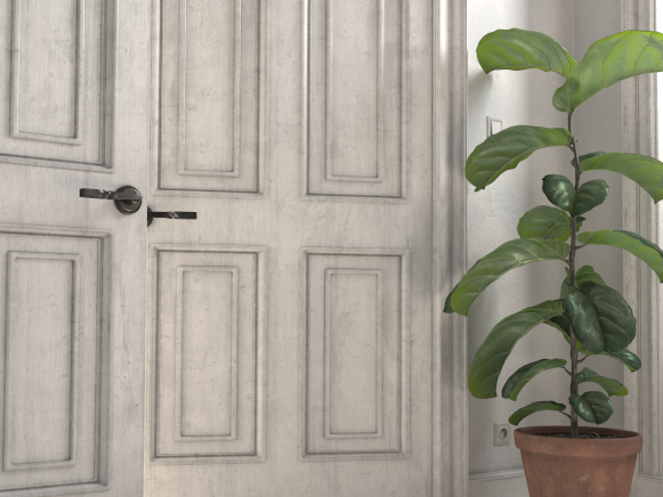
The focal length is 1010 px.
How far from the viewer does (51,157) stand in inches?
104

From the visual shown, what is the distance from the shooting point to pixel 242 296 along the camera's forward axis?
3.28 m

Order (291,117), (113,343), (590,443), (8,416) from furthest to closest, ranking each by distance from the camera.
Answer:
(291,117) > (590,443) > (113,343) > (8,416)

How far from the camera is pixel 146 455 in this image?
3.14 m

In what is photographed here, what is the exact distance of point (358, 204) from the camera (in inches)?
133

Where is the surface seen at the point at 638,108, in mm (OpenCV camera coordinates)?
(1090, -496, 3675)

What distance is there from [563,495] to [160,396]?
1283 millimetres

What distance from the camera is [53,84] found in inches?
105

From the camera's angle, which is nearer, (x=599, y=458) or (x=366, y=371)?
(x=599, y=458)

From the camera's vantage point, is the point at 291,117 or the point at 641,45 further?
the point at 291,117

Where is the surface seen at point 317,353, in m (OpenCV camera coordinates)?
(-0.05, 0.35, 3.33)

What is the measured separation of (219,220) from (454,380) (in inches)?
37.7

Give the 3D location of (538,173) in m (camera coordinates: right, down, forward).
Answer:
(0.76, -0.27, 3.77)

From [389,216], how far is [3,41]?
139 centimetres

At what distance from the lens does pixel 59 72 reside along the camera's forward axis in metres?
2.67

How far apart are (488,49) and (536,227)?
2.07 feet

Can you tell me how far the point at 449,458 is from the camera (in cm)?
341

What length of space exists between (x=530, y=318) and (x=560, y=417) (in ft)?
2.14

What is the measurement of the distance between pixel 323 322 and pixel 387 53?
940 mm

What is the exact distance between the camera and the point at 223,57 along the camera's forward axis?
3318 millimetres

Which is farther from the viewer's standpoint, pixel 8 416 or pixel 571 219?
pixel 571 219

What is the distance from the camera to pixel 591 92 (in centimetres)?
329

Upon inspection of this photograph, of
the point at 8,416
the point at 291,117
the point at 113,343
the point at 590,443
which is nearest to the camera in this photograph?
the point at 8,416
